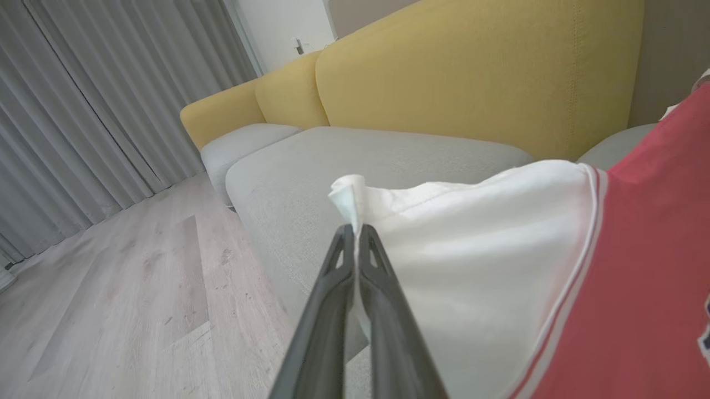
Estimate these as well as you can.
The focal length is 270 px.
how far away is the point at (205, 41) from the camera in this shot 261.5 centimetres.
Depth of the point at (216, 67) from the viewer? 272.6 centimetres.
If I'm looking through this camera, how far away is the point at (568, 78)? 48.7 centimetres.
